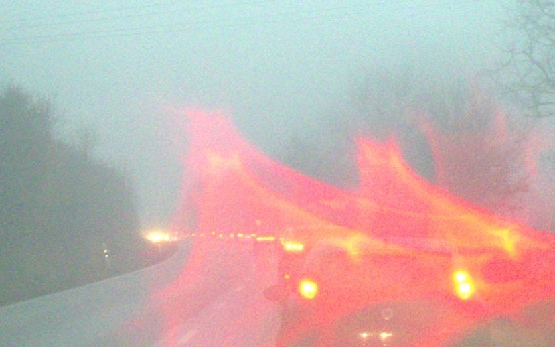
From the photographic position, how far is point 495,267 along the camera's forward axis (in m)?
16.1

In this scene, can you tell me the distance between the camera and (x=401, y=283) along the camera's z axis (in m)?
16.2

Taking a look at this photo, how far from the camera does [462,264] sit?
16.3 metres

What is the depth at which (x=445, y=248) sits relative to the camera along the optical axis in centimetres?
1626

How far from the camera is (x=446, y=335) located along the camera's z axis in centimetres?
1610

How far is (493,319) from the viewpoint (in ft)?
52.8

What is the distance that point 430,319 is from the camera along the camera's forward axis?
1612 centimetres

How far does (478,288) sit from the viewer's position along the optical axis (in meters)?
16.3

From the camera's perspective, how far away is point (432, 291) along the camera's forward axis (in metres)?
16.2
